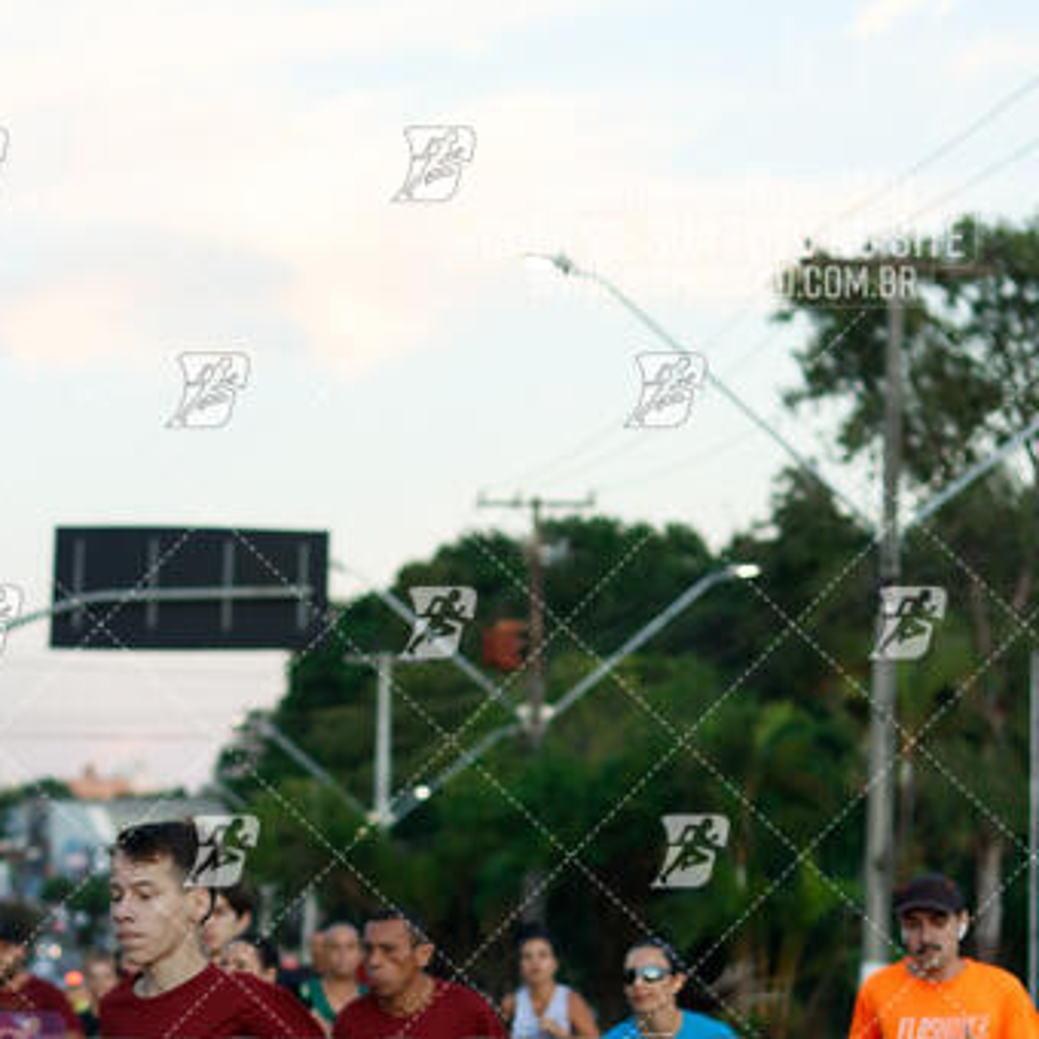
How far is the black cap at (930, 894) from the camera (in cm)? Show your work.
Endpoints: (894, 897), (964, 897)
Physical size ≈ 23.9 cm
Size in pixels = 964 − 894 = 70 px
Focal length ≈ 2700 px
Depth = focal length × physical size / size in pixels = 2700 × 23.9 / 70 = 921.9 cm
